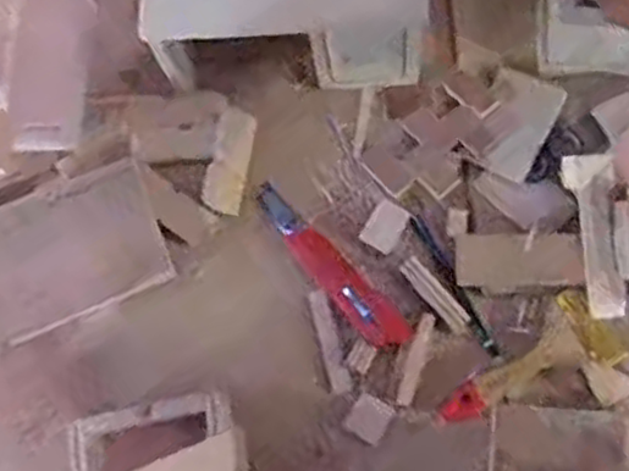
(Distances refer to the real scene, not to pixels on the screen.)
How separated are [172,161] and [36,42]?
0.16 metres

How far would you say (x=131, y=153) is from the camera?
2.423ft

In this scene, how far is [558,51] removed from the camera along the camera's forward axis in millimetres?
702

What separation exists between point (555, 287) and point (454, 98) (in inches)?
7.53

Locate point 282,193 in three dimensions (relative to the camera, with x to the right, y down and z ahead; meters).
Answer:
(-0.026, -0.038, 0.715)

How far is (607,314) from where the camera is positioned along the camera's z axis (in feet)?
2.10

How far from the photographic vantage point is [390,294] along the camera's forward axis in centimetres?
67.8

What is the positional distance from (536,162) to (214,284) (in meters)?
0.29

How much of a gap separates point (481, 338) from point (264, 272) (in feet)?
0.63

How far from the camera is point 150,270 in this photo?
27.74 inches

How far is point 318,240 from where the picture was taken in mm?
700

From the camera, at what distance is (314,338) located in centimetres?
68.7

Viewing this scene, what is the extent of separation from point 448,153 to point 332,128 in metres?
0.11

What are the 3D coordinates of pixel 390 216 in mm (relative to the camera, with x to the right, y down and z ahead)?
(66, -17, 697)

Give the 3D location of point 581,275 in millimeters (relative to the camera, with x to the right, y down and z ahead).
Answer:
(220, 34, 645)

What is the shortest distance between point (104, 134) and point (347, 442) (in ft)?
1.12

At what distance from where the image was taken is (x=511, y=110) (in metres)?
0.69

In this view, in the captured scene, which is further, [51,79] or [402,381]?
[51,79]

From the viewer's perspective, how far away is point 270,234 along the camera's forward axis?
70.7 centimetres
